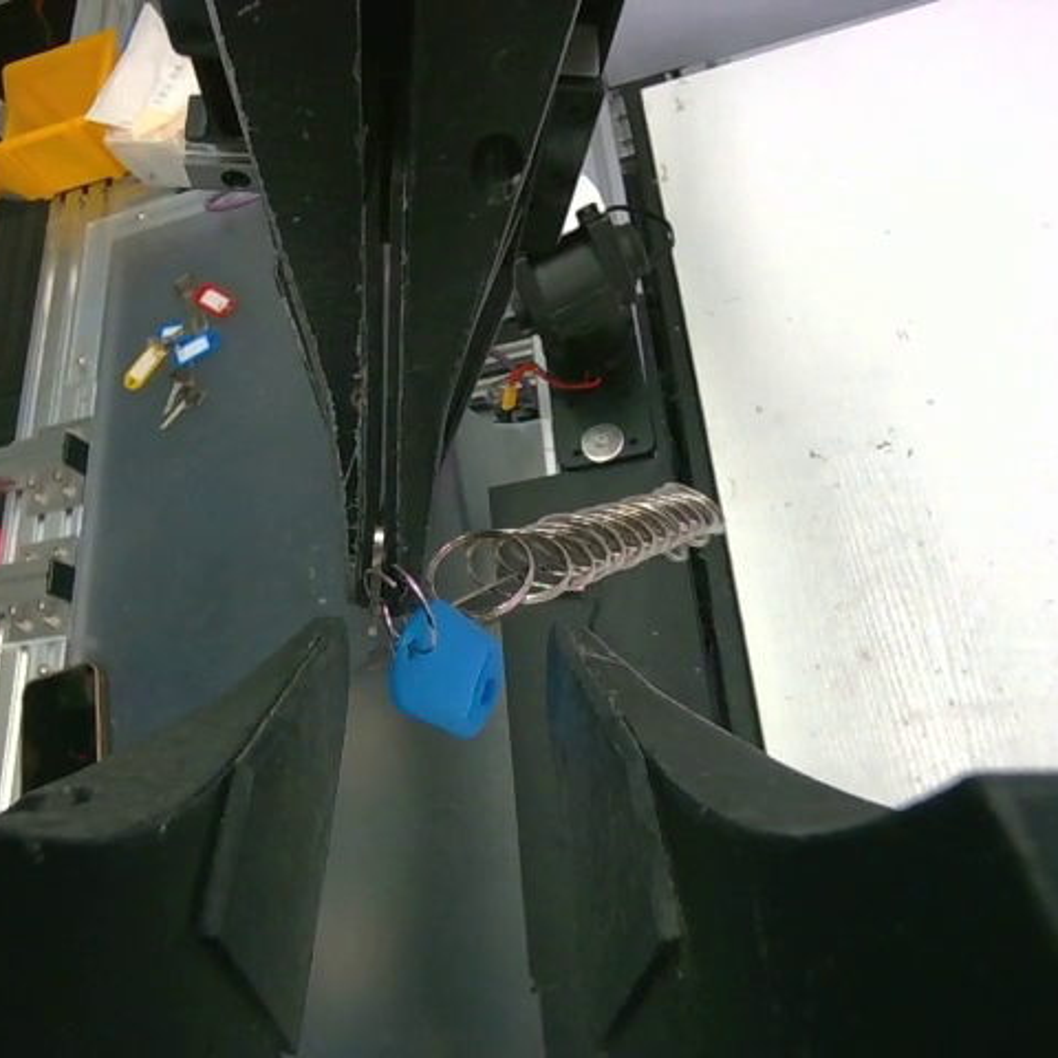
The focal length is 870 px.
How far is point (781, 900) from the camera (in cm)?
4.9
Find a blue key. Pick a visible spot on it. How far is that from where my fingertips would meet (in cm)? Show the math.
Where the fingertips would meet: at (445, 635), depth ≈ 14.9 cm
Blue key: at (446, 677), depth ≈ 16.6 cm
Ahead = object depth - fingertip depth = 16.6 - 14.9 = 1.7 cm
Right of the fingertips ≈ 0.0 cm
Down from the fingertips ≈ 1.0 cm
Straight-line distance = √(ahead² + right² + down²) = √(1.7² + 0.0² + 1.0²) = 2.0 cm
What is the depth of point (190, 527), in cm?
71.8
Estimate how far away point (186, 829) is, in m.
0.060
